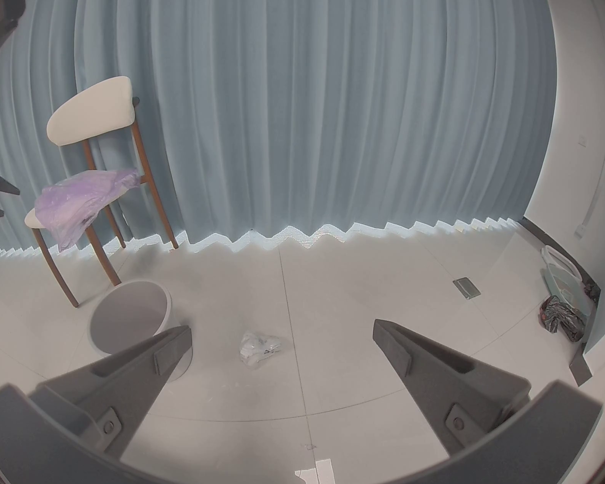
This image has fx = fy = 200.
### If you measured straight from the spot at (454, 190) to the spot at (117, 146) with a ruler, what would you get? Round it.
approx. 179 cm

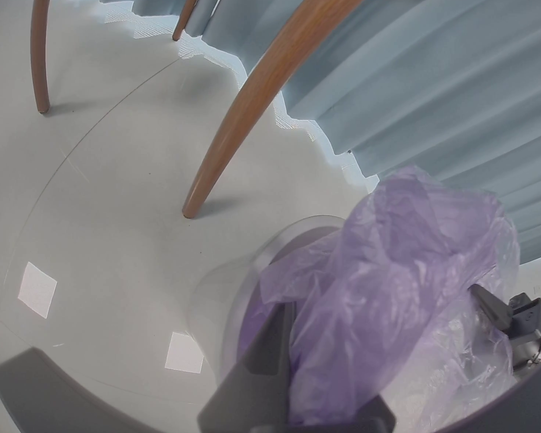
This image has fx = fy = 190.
### If you measured straight from the spot at (300, 201) to the spot at (254, 80) with a ruler, what would you get? Round it.
approx. 40 cm

